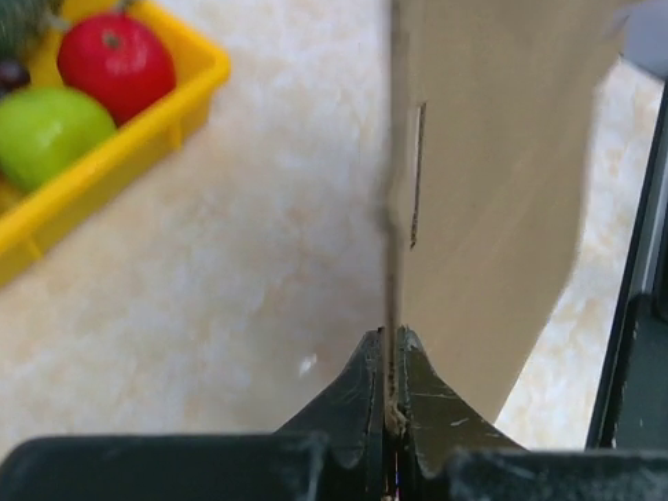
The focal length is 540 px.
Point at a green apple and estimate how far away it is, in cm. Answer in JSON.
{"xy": [41, 130], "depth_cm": 31.7}
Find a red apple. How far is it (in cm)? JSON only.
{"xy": [114, 59], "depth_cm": 35.1}
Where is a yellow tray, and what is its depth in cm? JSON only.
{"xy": [19, 226], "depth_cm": 29.1}
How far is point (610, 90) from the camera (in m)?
0.618
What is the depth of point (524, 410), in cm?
40.0
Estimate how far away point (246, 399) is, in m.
0.346
